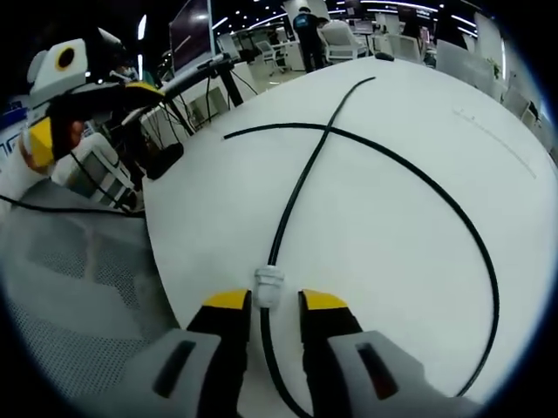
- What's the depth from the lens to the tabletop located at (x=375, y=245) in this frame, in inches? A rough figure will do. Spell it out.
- Five inches
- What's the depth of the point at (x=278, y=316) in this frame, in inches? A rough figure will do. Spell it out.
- Five inches
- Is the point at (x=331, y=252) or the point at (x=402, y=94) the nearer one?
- The point at (x=331, y=252)
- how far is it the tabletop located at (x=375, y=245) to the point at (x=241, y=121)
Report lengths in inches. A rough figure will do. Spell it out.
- Thirteen inches
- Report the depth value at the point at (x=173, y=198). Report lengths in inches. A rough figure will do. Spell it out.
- Ten inches
